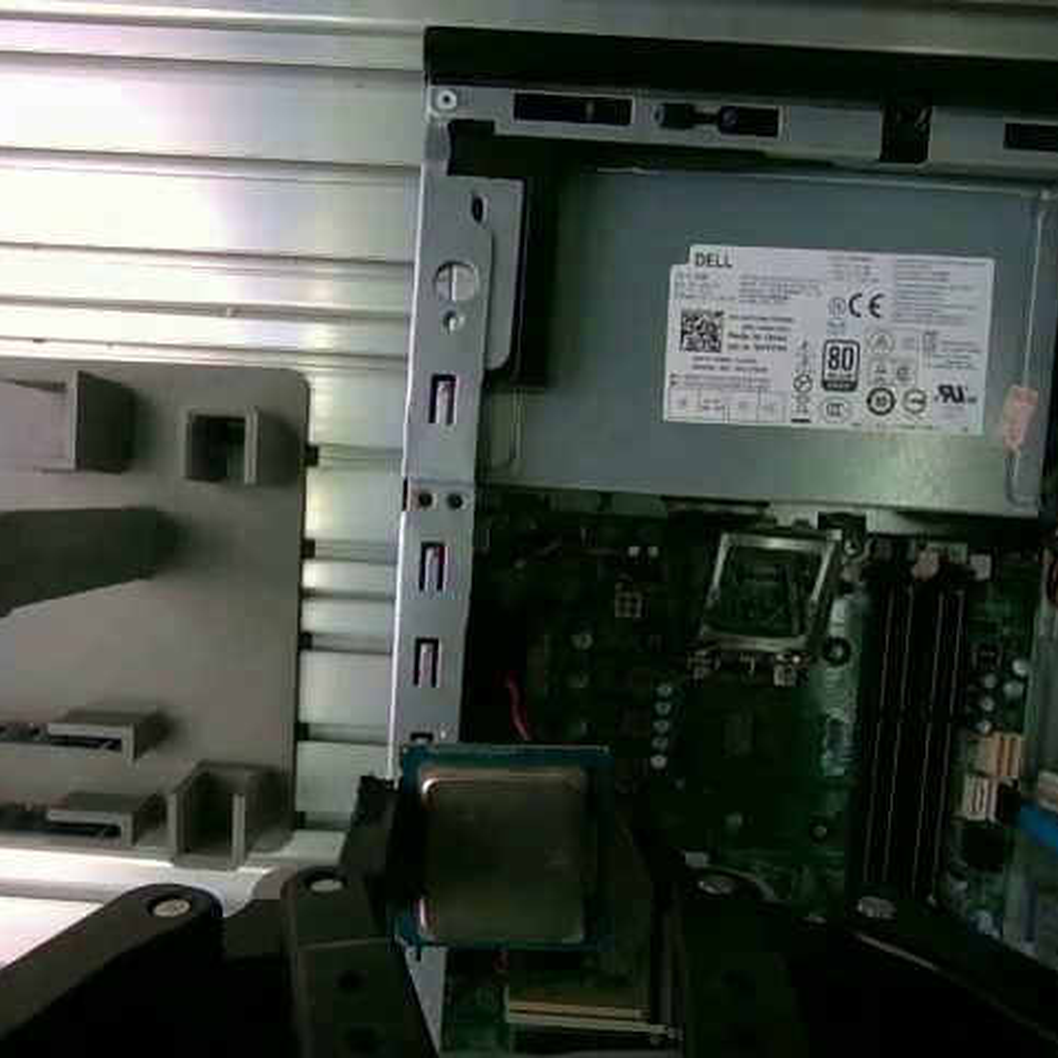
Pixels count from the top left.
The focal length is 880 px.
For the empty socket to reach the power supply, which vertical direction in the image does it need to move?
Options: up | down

up

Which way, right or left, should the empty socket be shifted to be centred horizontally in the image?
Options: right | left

left

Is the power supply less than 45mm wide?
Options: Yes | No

No

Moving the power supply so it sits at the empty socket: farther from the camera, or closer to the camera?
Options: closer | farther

farther

